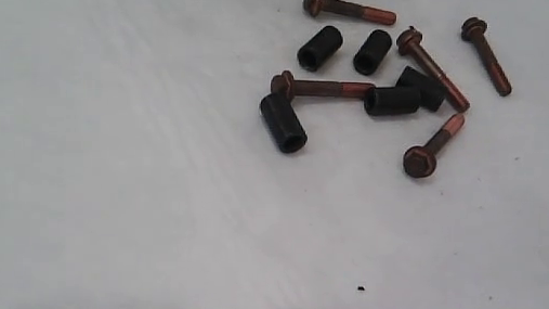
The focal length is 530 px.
Suppose another picture is butted against this photo's right edge. Is the rusty bolt at pixel x=410, y=38 nearer that shared border than the opposite edge? Answer: yes
To shift a digital zoom from framing the matte black cylindrical sleeve at pixel x=278, y=114 to framing the rusty bolt at pixel x=410, y=38, which horizontal direction must the view pan in the image, left or right? Answer: right
